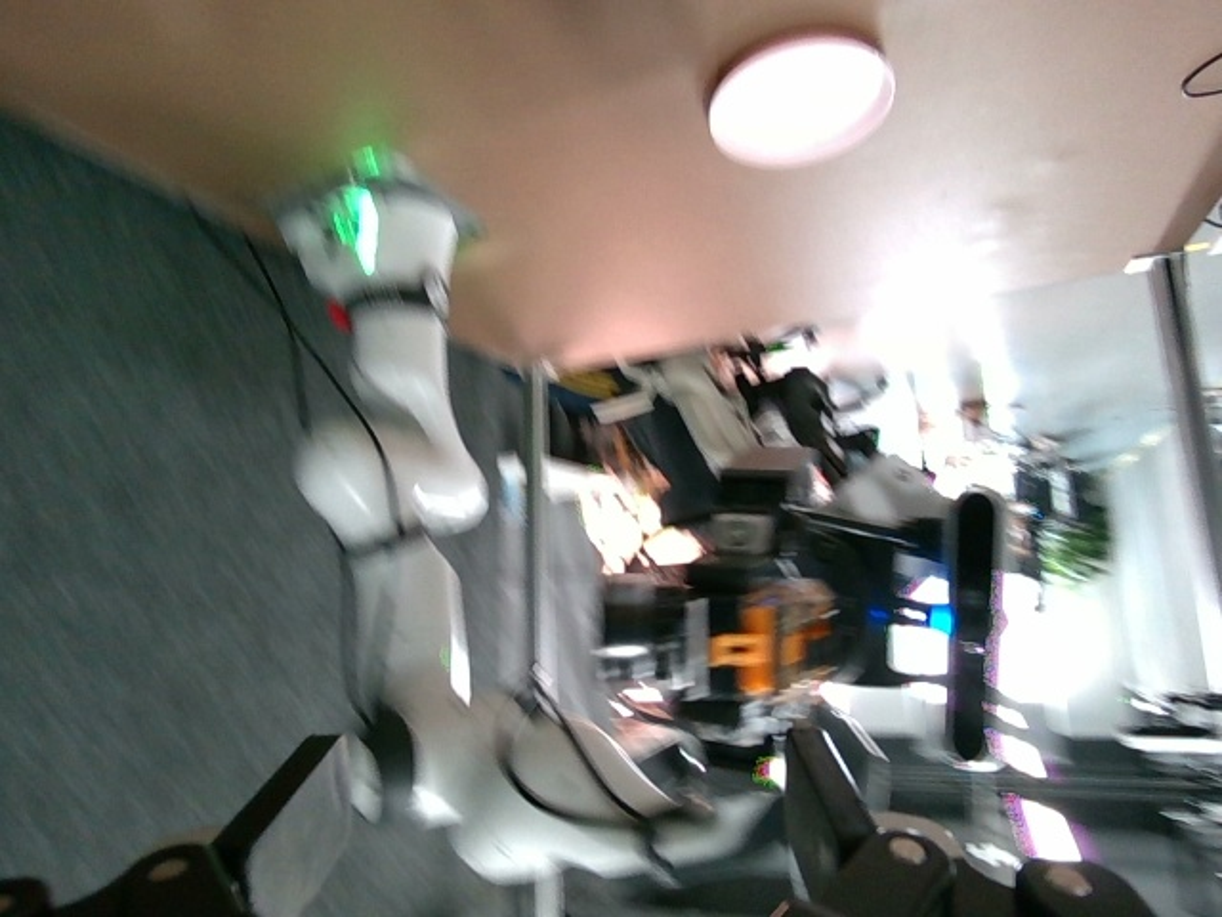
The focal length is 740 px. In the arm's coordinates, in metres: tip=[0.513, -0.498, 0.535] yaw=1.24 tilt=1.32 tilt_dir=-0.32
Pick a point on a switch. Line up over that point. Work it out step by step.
Switch: pixel (758, 640)
Spot straight below the gripper: above the image
Error right in the image ≈ 0.066 m
Error up in the image ≈ -0.127 m
Image right, in the arm's axes = (cos(yaw), sin(yaw)) = (cos(1.24), sin(1.24)) = (0.325, 0.946)
Image up, in the arm's axes = (-sin(yaw), cos(yaw)) = (-0.946, 0.325)
Move = error right × image right + error up × image up = 0.066 × (0.325, 0.946) + (-0.127) × (-0.946, 0.325) = (0.142, 0.021) m
Goal = tip + move = (0.513, -0.498) + (0.142, 0.021) = (0.655, -0.477) m
Length of the move = √(0.142² + 0.021²) = 0.144 m
Lined up before the move (within 0.02 m)? 0.144 ≥ 0.02, so no
